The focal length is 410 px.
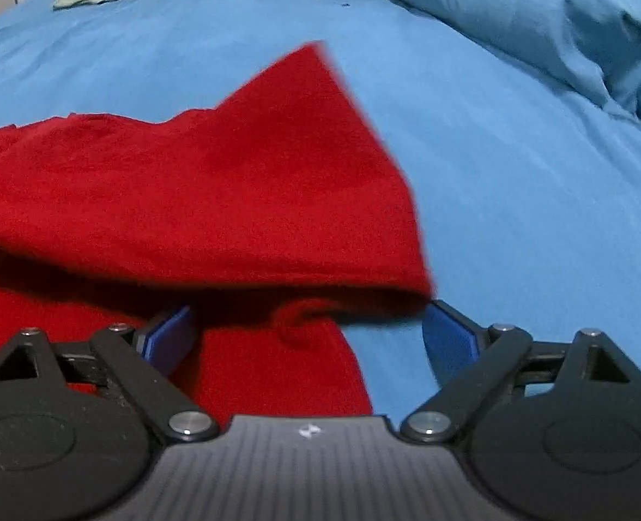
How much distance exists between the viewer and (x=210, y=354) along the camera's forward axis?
12.4 cm

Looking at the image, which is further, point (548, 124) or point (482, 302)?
point (548, 124)

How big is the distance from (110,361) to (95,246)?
0.201 ft

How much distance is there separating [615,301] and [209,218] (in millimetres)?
176

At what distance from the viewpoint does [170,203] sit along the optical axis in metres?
0.149

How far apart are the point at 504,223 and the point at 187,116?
19.9 centimetres

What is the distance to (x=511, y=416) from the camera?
0.196 ft

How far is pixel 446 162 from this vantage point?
0.217 m

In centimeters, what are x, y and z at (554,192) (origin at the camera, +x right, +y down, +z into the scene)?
(13.2, -3.5, 20.0)

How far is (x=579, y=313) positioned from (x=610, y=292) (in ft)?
0.083

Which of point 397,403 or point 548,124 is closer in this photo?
point 397,403

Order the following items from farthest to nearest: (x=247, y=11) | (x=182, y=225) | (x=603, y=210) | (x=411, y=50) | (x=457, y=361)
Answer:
(x=247, y=11) → (x=411, y=50) → (x=603, y=210) → (x=182, y=225) → (x=457, y=361)

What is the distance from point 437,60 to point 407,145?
19.5cm

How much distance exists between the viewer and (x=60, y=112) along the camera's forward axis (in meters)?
0.271

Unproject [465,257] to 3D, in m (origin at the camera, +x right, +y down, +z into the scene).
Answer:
(0.063, -0.001, 0.169)

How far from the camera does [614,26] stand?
26.8 centimetres

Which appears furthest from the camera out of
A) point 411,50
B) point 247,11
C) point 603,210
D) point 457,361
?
point 247,11

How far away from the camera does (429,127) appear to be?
24.9 centimetres

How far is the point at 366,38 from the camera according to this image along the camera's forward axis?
0.428 meters

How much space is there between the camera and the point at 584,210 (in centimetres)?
18.9

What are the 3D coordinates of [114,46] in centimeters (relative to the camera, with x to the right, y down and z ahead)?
(-28.5, -28.9, 45.0)

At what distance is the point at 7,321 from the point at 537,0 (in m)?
0.484

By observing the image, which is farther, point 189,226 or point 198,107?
point 198,107
